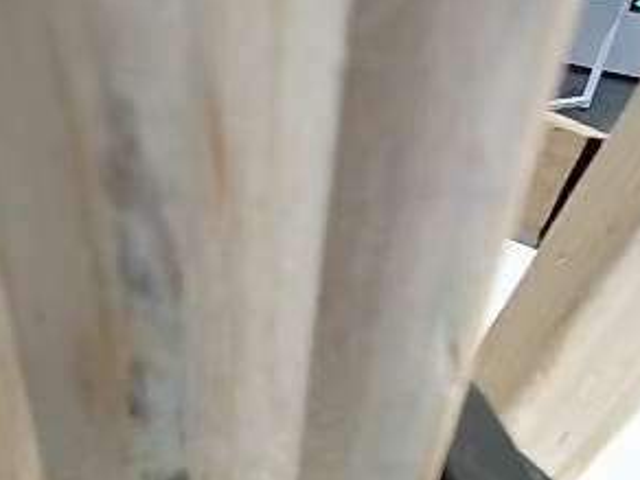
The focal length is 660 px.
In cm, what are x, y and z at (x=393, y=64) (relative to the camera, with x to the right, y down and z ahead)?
(0.4, -1.0, 4.4)

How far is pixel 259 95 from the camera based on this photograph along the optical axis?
1.65 inches

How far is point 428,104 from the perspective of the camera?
45 millimetres

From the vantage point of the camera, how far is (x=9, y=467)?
0.166 feet

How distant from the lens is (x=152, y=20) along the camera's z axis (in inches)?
1.52

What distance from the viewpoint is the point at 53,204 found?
42 mm

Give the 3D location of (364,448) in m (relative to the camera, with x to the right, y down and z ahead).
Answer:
(0.004, 0.017, 0.055)

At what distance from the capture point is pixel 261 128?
0.043 m

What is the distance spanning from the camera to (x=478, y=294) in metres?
0.054

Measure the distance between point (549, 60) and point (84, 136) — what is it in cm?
3.0

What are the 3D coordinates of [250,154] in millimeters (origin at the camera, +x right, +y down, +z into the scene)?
(-4, -5, 43)

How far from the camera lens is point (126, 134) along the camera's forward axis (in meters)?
0.041

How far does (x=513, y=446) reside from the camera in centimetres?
6.9
